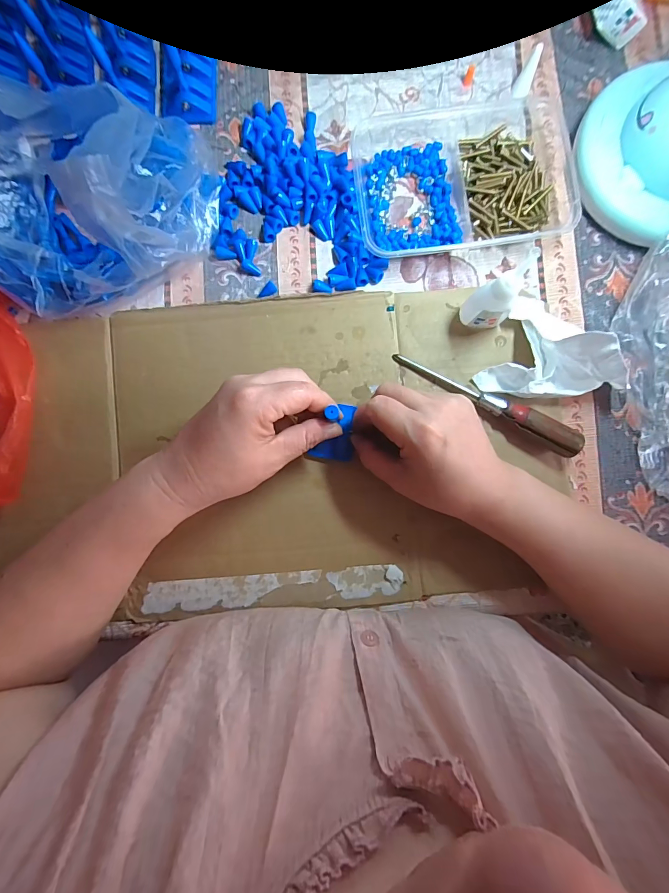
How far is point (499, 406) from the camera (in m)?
0.287
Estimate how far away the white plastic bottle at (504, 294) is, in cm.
27.4
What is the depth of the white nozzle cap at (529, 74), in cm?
31.0
